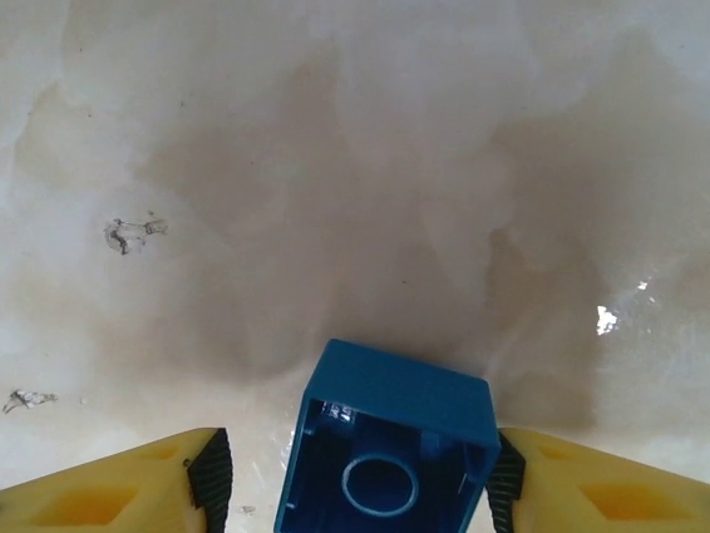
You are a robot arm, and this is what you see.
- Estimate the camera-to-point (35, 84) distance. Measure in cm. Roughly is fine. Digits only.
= 9
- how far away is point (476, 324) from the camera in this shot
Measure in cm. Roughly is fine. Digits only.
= 9
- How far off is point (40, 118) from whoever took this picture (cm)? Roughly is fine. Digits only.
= 10
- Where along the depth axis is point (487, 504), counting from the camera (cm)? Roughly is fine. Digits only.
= 11
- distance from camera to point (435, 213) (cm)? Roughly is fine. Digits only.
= 9
